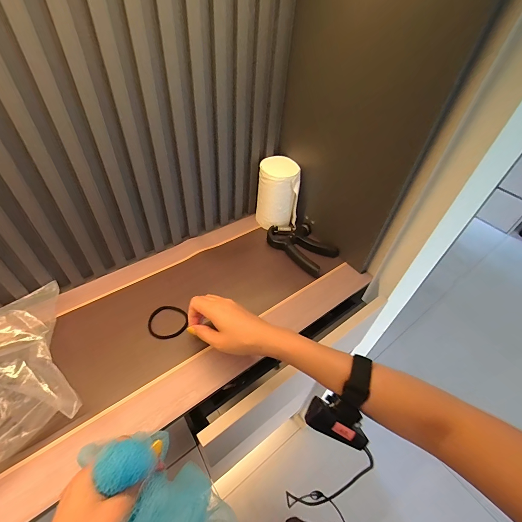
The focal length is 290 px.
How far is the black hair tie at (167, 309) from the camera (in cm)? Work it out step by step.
Edge pixels: (147, 323), (188, 323)
True size ≈ 6.6 cm
Size in pixels = 188 - 147 = 41 px
Distance = focal length · true size / size in pixels = 290 · 6.6 / 41 = 46.7 cm
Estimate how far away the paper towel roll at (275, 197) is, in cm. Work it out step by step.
Edge pixels: (281, 156), (276, 226)
True size ≈ 14.7 cm
Size in pixels = √((281 - 276)² + (226 - 156)²) = 70 px
Distance = focal length · true size / size in pixels = 290 · 14.7 / 70 = 60.9 cm
